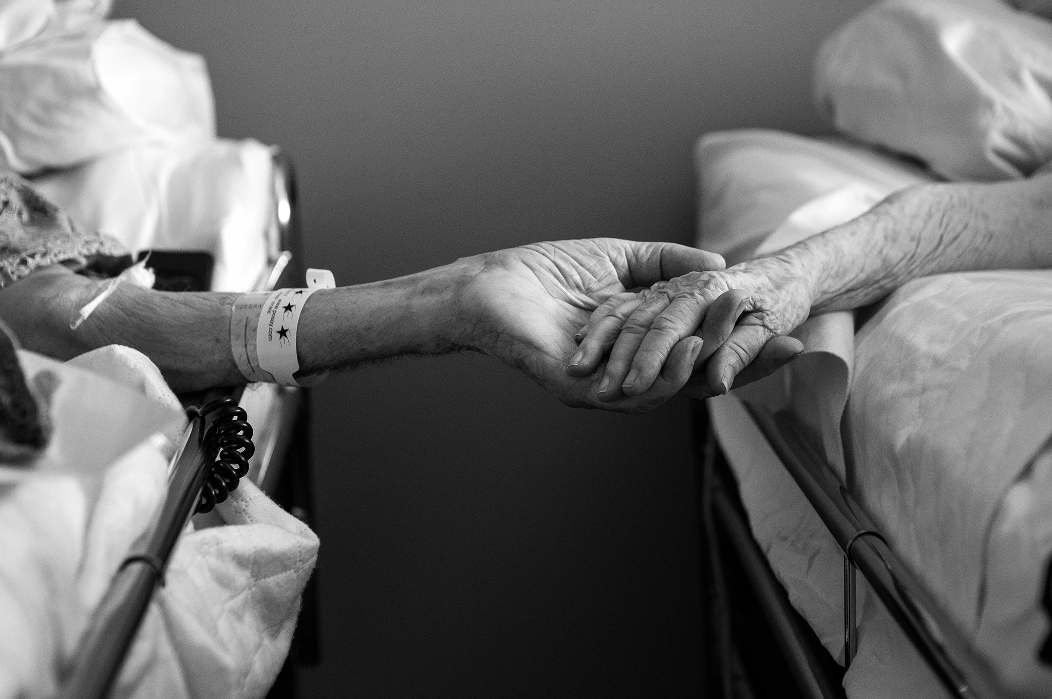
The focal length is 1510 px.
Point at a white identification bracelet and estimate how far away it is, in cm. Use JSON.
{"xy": [271, 330], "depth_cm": 90.1}
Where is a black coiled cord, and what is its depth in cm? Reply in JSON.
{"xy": [224, 449], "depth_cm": 82.8}
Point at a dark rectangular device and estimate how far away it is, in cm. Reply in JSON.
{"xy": [180, 270], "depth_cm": 105.7}
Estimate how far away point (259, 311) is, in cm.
91.2
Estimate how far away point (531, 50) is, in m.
1.400
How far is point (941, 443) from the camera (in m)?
0.753
